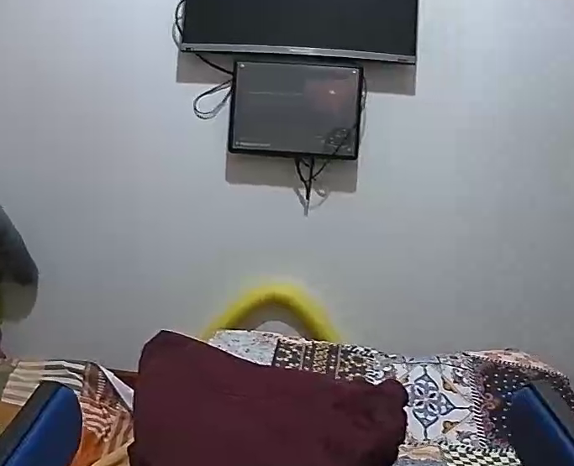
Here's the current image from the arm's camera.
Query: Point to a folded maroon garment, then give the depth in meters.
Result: (260, 425), 0.48 m
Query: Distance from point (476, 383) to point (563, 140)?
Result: About 1.11 m.
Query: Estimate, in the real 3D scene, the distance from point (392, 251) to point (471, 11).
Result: About 0.85 m.
